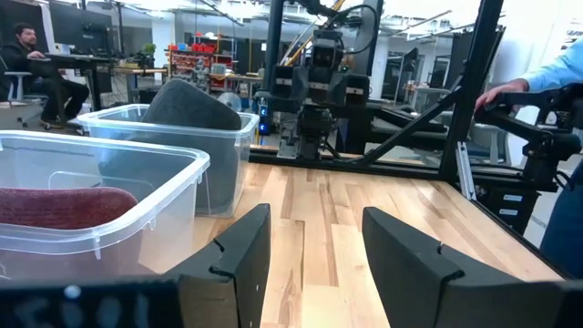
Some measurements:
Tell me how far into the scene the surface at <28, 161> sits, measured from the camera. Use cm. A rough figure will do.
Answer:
Somewhere near 36 cm.
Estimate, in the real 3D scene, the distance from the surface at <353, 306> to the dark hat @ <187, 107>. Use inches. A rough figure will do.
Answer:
I get 15 in.
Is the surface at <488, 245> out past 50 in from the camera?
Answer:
no
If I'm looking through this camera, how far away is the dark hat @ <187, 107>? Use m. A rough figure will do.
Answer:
The dark hat @ <187, 107> sits about 0.48 m away.
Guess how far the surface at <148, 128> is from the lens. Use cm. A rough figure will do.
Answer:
About 43 cm.
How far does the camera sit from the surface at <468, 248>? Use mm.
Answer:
Its depth is about 458 mm.
